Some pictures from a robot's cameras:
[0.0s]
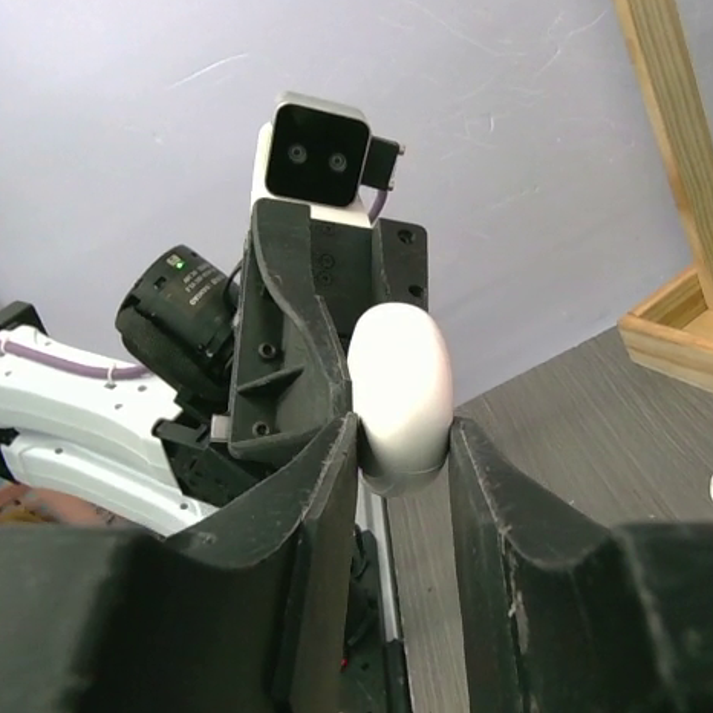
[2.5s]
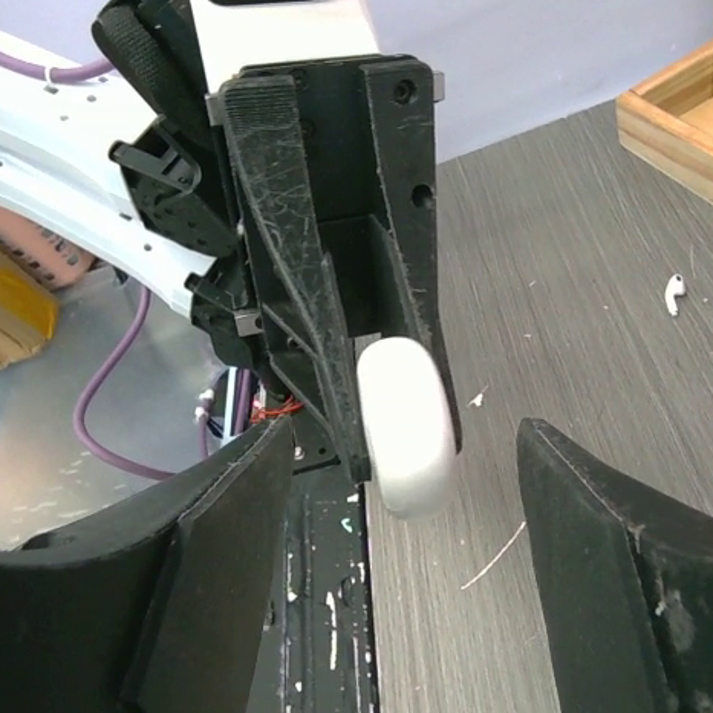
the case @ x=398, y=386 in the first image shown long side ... 0.045 m
